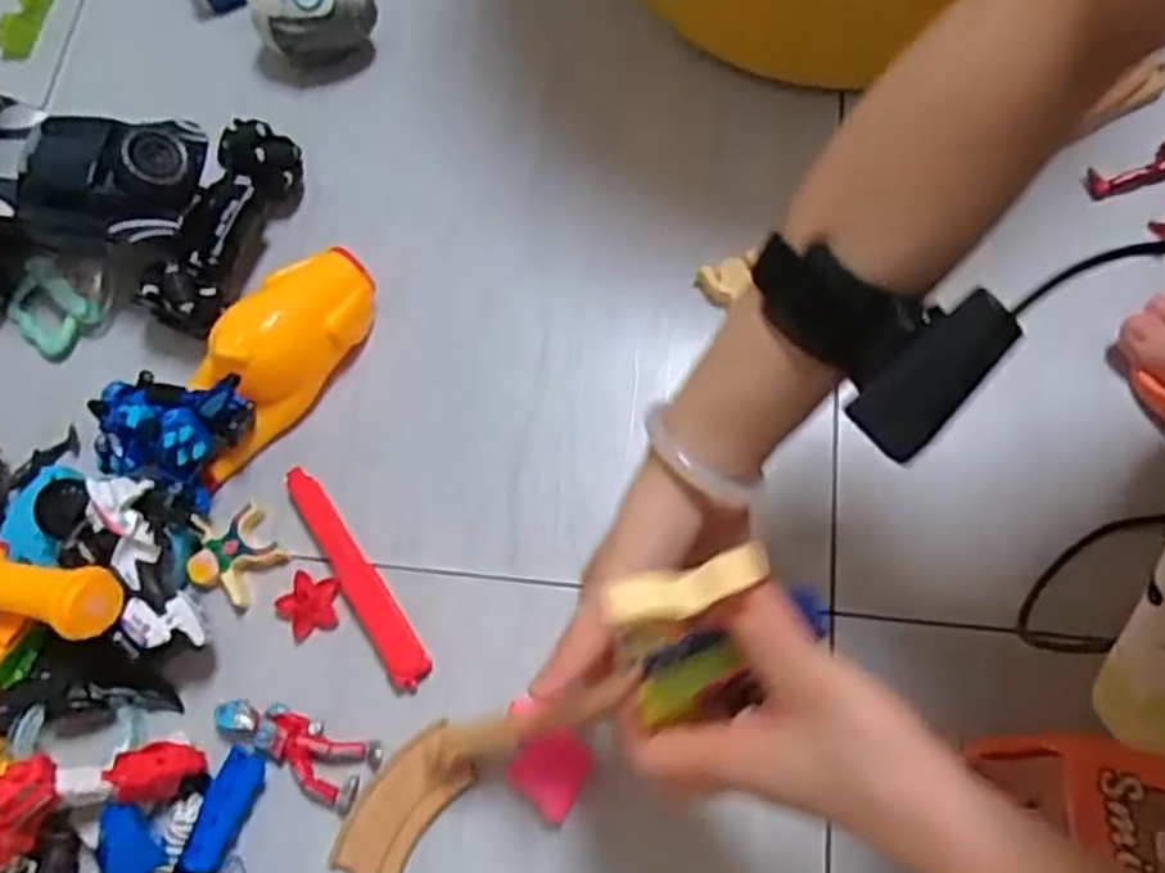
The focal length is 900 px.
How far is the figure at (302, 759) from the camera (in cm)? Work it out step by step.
Endpoints: (215, 709), (374, 769)
True span ~ 9.7 cm
Span in pixels = sqrt((374 - 215)**2 + (769 - 709)**2) = 170 px
Distance = focal length * true span / span in pixels = 900 * 9.7 / 170 = 51.4 cm
